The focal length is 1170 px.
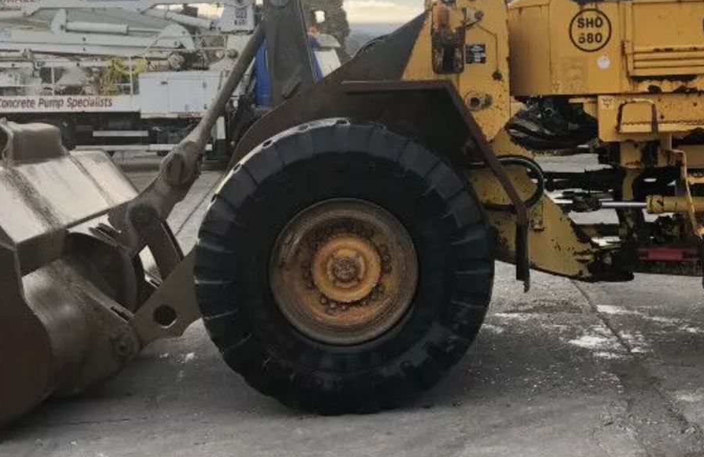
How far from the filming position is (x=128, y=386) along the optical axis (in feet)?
21.1

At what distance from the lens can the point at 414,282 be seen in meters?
5.67

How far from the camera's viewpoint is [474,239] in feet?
18.3

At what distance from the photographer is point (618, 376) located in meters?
6.11

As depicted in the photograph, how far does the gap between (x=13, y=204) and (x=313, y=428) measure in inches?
72.3

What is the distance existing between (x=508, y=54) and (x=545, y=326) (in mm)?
2132

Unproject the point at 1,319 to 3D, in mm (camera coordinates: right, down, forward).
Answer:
(-1503, 385, 5356)

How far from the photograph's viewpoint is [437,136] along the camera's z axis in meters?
6.19

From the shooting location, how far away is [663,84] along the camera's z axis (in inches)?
233

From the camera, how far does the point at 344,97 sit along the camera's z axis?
6.14 metres

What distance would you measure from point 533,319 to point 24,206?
3.34m

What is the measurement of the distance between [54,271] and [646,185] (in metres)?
3.18

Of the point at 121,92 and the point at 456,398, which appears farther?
the point at 121,92

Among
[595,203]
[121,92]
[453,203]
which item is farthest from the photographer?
[121,92]

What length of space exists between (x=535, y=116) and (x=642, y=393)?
1755 millimetres

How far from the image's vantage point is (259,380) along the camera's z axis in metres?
5.68

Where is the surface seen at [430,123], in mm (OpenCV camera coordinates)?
(412, -555, 6177)

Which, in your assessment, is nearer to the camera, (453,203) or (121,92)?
(453,203)

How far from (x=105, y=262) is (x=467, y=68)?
2.24 m

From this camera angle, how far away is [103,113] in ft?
72.2

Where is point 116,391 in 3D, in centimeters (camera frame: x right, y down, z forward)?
(-120, 83, 632)

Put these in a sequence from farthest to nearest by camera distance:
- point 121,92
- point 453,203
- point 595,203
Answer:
point 121,92 > point 595,203 > point 453,203
